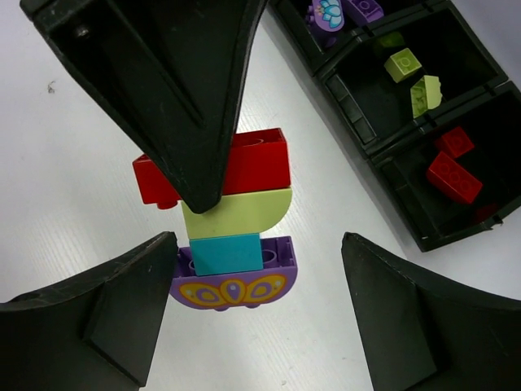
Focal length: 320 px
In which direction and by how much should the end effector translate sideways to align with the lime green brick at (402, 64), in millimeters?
right 184 millimeters
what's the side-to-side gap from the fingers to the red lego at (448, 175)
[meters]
right 0.224 meters
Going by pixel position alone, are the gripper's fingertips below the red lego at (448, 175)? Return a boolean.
true
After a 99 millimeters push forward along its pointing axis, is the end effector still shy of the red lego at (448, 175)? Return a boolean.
true
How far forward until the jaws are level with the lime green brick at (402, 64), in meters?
0.314 meters
